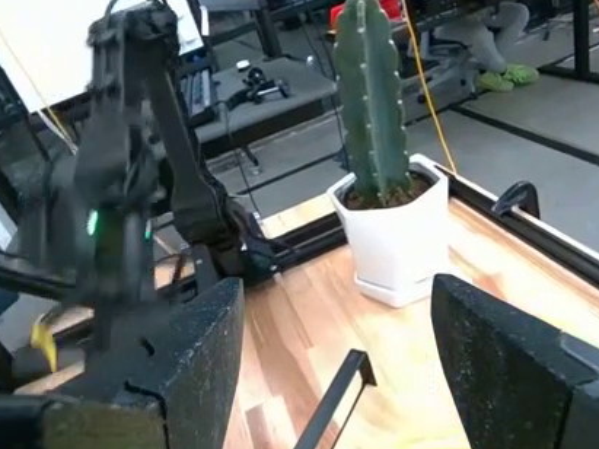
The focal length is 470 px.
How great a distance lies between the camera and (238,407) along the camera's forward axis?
0.540 meters

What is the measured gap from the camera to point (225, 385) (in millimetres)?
86

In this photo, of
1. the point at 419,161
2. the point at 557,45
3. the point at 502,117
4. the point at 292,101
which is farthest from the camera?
the point at 557,45

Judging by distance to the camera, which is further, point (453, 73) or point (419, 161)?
point (453, 73)

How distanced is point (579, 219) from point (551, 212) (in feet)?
0.409

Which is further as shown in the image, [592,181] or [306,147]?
[306,147]

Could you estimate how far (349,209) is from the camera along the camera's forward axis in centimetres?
58.9

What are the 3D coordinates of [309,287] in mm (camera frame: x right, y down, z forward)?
(15, 91, 687)

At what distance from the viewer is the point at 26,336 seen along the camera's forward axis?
0.735 meters

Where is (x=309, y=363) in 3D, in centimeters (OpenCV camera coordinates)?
(1.2, 16.4, 56.3)

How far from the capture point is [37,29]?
2.902m

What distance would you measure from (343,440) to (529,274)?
385 millimetres

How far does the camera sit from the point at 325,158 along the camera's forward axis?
130.99 inches

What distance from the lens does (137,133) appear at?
18.46 inches

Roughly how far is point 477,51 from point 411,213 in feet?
11.238

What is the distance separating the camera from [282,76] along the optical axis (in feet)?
3.838

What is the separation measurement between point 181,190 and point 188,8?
2.805 meters

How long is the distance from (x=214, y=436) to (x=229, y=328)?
1.8 cm

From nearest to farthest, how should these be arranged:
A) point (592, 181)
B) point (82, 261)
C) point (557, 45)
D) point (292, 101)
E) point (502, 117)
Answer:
point (82, 261) → point (292, 101) → point (592, 181) → point (502, 117) → point (557, 45)

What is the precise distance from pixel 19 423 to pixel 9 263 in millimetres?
740

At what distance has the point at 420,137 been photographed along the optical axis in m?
3.289

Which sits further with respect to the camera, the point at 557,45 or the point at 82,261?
the point at 557,45

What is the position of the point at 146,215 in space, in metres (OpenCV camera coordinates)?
(-0.146, -0.009, 0.450)
